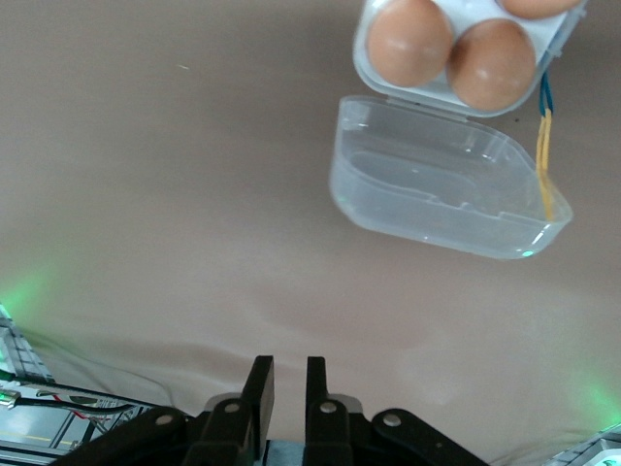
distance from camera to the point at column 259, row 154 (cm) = 29.0
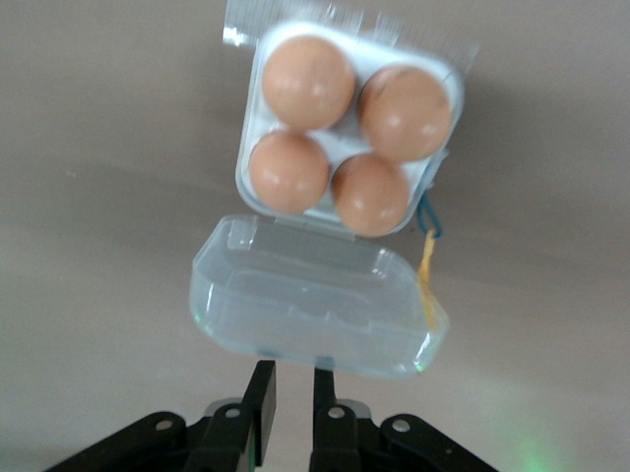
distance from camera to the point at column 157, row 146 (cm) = 23.3
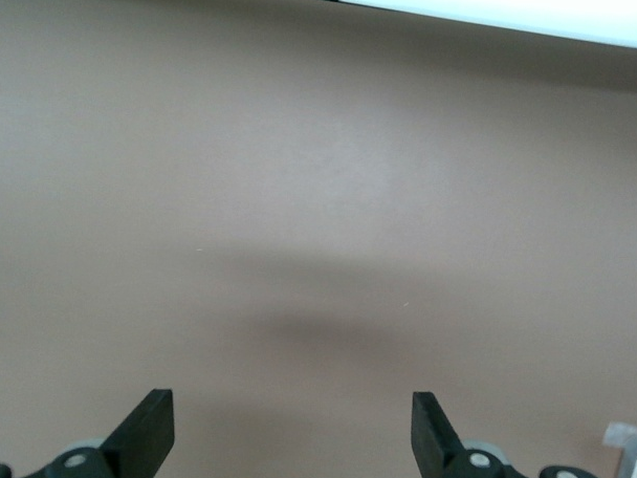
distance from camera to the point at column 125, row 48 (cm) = 51.2
